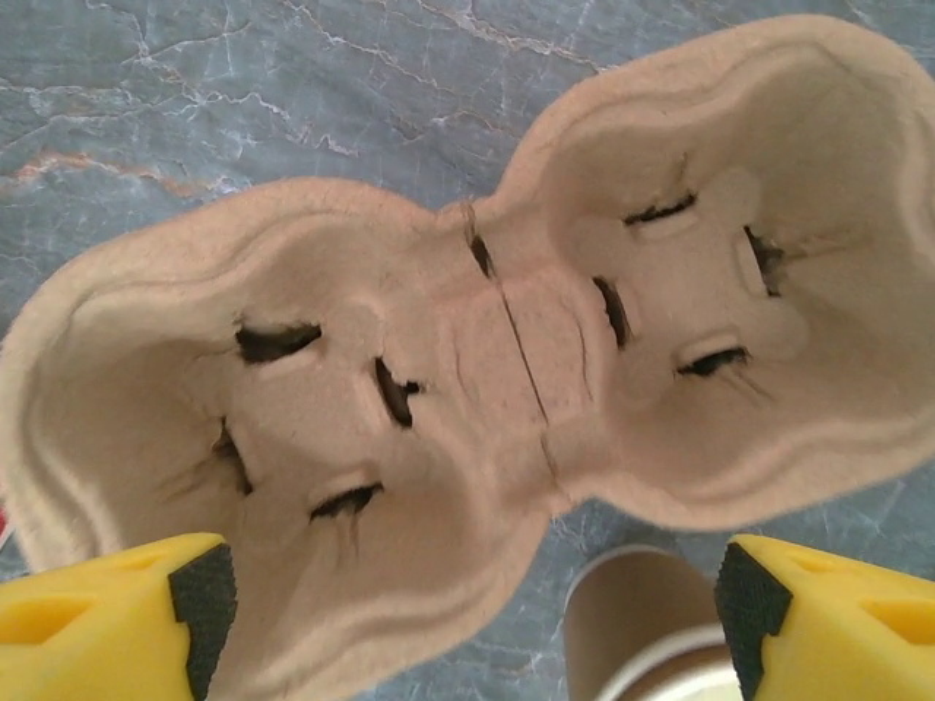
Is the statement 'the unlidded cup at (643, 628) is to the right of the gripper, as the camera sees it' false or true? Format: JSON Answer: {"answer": "true"}
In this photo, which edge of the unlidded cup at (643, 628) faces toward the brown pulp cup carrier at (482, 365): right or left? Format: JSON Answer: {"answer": "left"}
